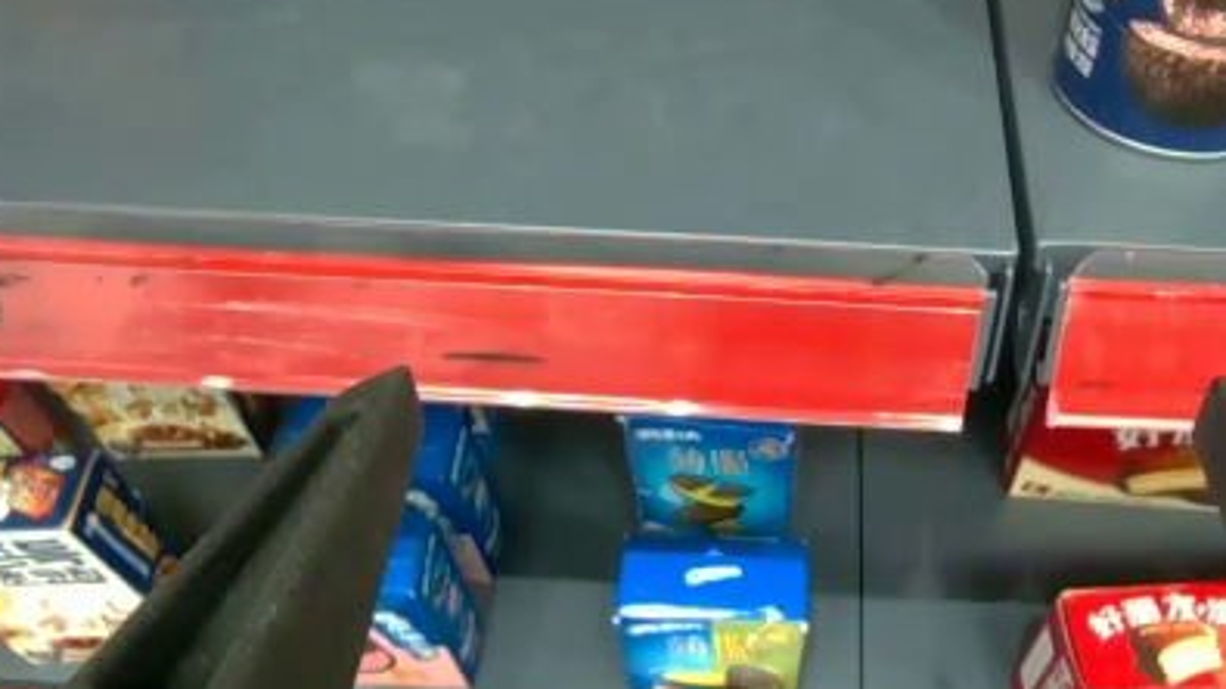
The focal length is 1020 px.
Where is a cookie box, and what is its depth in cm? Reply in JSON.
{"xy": [709, 594], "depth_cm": 51.6}
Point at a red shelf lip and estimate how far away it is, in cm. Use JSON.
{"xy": [35, 308], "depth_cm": 27.5}
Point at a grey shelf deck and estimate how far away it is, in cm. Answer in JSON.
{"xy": [628, 69], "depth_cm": 30.8}
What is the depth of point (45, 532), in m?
0.482
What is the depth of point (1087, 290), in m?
0.281
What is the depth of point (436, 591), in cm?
52.7
